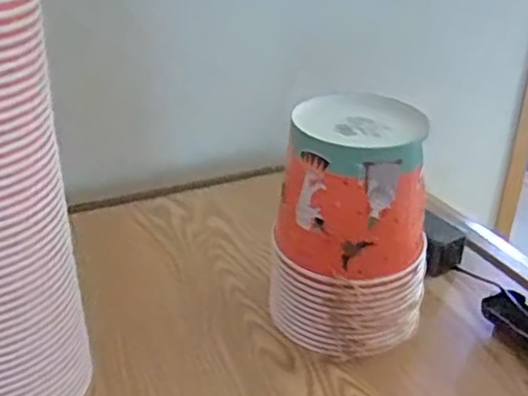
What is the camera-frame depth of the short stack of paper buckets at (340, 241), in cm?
67.2
